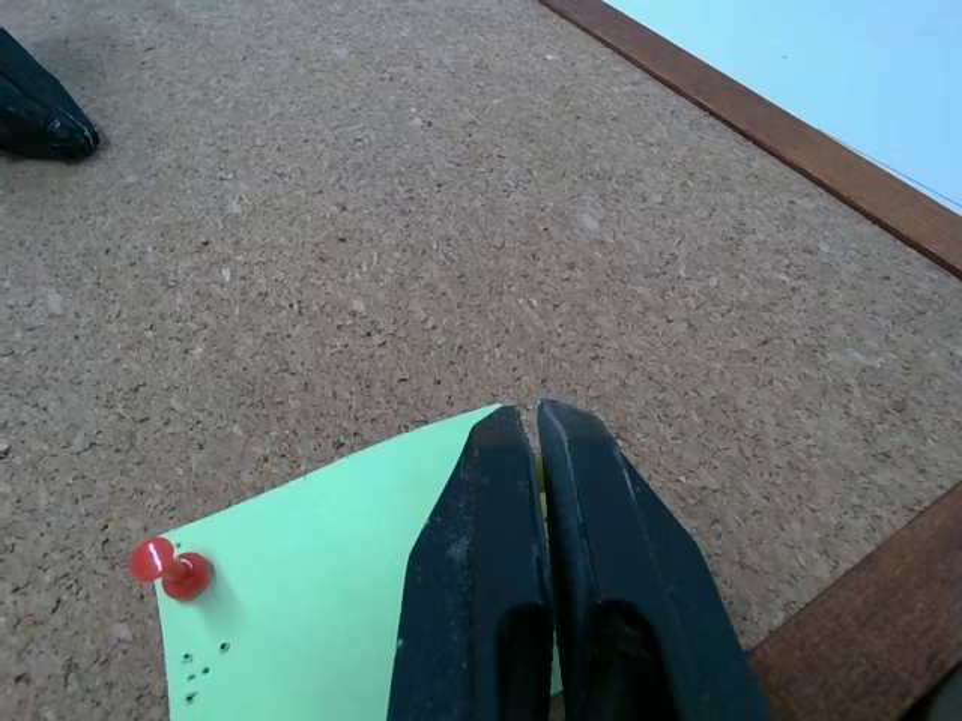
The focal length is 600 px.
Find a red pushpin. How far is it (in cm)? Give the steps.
Location: (185, 574)
Edge pixels: (133, 550), (205, 586)
Size in pixels = √((205 - 133)² + (586 - 550)²) = 80 px
Actual size ≈ 1.4 cm
Distance = focal length · actual size / size in pixels = 600 · 1.4 / 80 = 10.5 cm
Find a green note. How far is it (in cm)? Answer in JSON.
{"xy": [289, 637], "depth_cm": 9.9}
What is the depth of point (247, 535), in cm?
10.9
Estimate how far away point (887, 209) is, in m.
0.15
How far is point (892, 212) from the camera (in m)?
0.15
